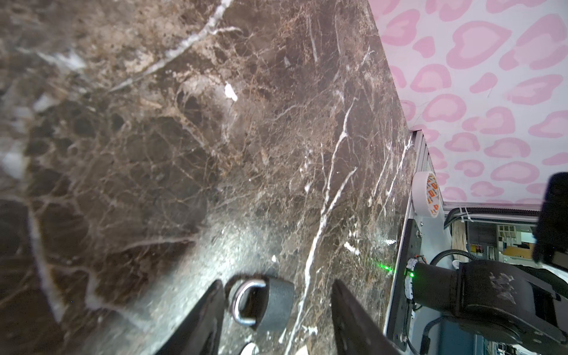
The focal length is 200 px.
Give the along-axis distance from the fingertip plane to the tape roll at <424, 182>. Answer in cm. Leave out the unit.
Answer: 28.5
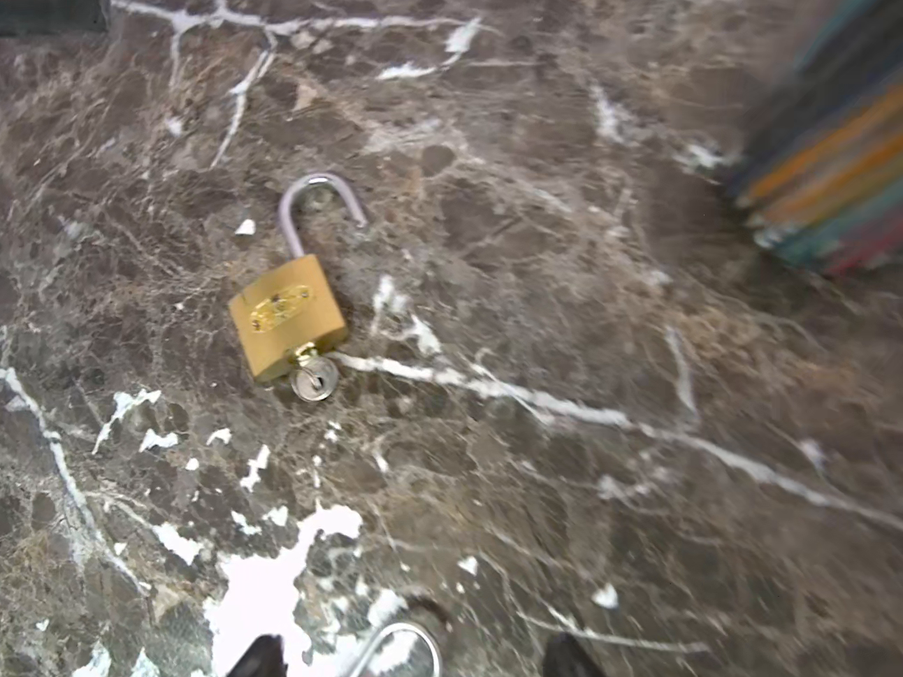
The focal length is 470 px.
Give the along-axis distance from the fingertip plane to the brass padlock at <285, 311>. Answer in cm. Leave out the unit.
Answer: 14.3
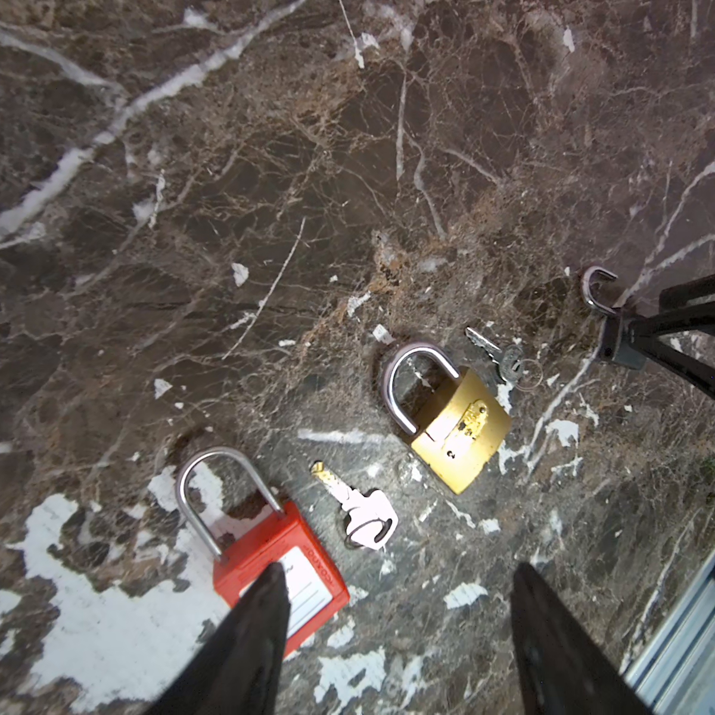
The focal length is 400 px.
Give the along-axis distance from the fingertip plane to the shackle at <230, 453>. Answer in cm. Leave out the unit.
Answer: 6.7
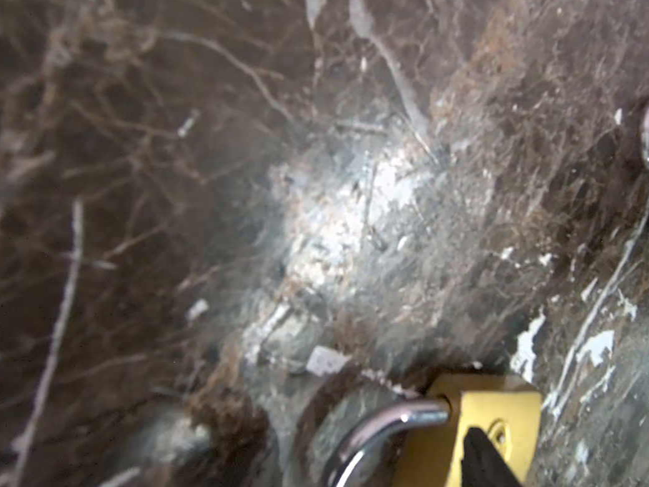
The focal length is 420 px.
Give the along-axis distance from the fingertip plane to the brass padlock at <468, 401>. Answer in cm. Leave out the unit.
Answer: 1.8
